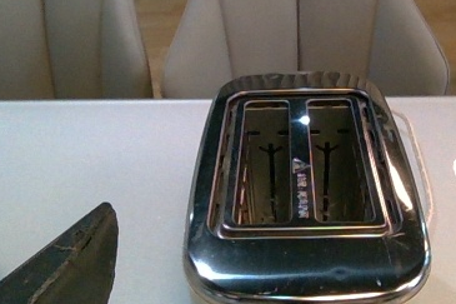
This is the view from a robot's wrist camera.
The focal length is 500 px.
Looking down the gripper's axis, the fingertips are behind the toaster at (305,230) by 14.8 centimeters.
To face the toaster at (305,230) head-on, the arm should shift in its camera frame down.
